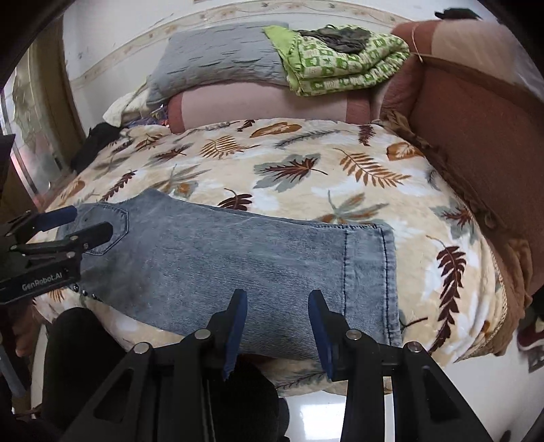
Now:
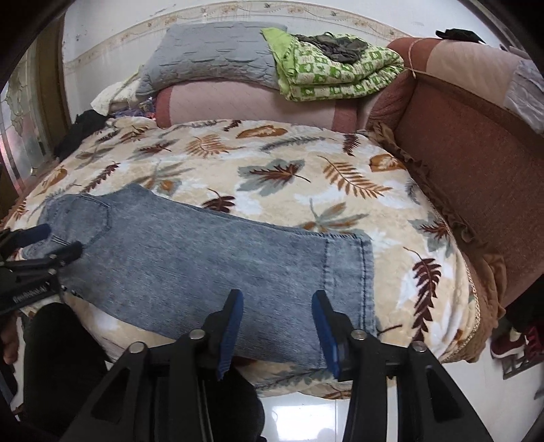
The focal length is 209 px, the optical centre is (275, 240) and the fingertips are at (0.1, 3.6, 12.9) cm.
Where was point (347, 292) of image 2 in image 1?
[369, 284]
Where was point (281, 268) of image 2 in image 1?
[299, 262]
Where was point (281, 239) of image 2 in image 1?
[299, 233]
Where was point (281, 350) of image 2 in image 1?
[299, 347]
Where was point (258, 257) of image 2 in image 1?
[276, 252]
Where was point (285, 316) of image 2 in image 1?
[304, 311]
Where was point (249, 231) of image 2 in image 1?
[265, 227]
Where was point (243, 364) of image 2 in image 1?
[263, 362]
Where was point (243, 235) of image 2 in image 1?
[260, 231]
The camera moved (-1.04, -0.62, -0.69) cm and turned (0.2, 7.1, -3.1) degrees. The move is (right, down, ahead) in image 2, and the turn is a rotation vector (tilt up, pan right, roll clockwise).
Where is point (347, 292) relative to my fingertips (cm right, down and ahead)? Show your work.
In image 1: (369, 284)
Lens distortion: too large to triangulate
Depth ≈ 23.4 cm
Right of the camera ≈ 8.6 cm
Down from the camera ≈ 6.2 cm
Offset = (right, down, depth) - fingertips = (8.6, 6.2, 23.4) - (0.1, 3.6, 12.9) = (8.5, 2.6, 10.5) cm
Between the fingers? no
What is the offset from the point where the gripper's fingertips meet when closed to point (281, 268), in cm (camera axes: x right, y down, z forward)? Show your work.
In image 1: (299, 262)
Lens distortion: small
With the camera's turn undone = (299, 262) rotated by (-0.2, -7.1, 3.1) degrees = (272, 263)
Shift in x = 272 - 281 = -9 px, too small to triangulate
Depth ≈ 24.8 cm
Right of the camera = (x - centre x) × depth / focal length = (281 - 275) × 24.8 / 209 = 0.7 cm
Down from the camera = (y - centre y) × depth / focal length = (268 - 240) × 24.8 / 209 = 3.3 cm
Offset = (right, down, depth) - fingertips = (0.7, 3.3, 24.8) - (0.1, 3.6, 12.9) = (0.6, -0.3, 11.9) cm
Between the fingers? no
